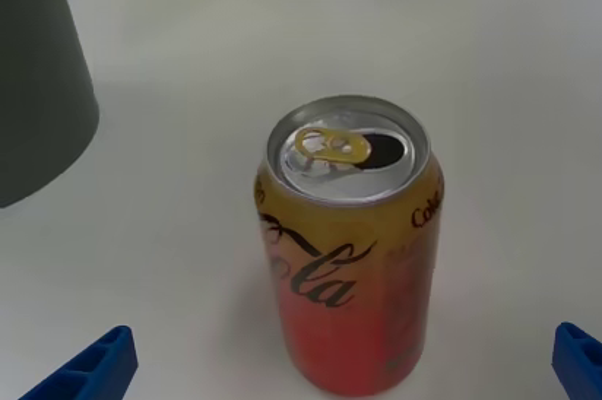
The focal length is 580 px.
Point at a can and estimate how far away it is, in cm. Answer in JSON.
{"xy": [352, 263], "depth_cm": 18.5}
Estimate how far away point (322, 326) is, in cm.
21.3
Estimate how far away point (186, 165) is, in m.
0.368
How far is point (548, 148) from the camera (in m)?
0.368
